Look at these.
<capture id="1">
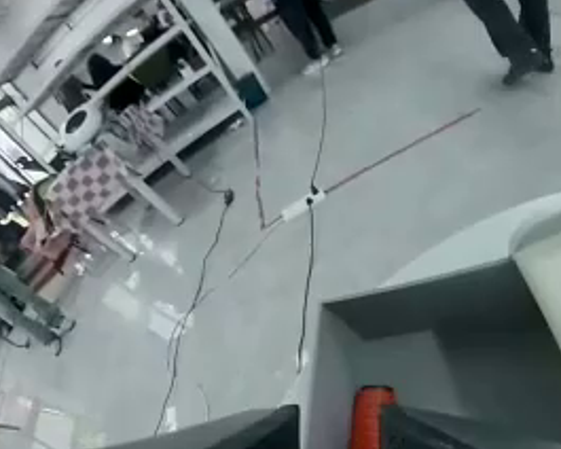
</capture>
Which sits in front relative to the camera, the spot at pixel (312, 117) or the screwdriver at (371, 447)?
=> screwdriver at (371, 447)
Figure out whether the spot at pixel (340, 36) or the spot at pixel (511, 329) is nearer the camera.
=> spot at pixel (511, 329)
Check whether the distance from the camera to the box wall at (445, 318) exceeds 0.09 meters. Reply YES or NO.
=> YES.
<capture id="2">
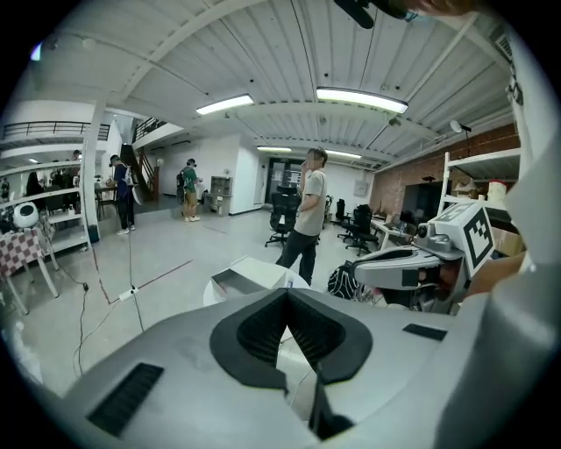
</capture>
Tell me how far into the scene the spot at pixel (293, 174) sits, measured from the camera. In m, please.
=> 4.84
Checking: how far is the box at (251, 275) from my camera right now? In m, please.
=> 0.55
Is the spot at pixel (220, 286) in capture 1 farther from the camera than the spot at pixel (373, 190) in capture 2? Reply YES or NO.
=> NO.
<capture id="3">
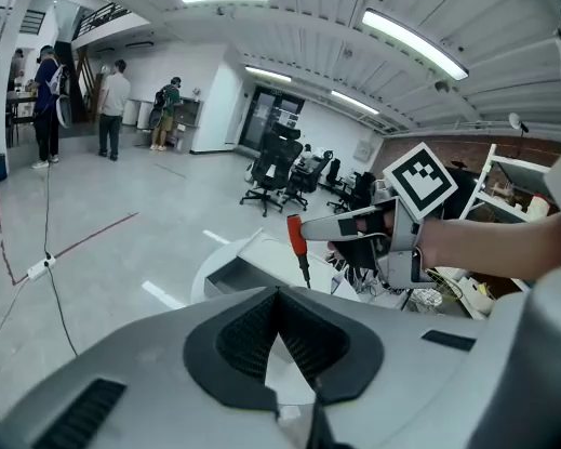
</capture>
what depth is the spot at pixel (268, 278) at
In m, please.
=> 0.40
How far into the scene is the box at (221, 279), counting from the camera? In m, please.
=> 0.37
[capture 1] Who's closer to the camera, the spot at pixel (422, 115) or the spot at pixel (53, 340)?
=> spot at pixel (422, 115)
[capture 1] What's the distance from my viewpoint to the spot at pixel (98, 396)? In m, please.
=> 1.54
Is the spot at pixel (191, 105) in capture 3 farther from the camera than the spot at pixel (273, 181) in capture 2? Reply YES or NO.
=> NO.
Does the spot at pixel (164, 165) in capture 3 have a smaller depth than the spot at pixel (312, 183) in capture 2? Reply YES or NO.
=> NO.
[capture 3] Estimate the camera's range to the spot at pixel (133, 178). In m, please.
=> 1.60
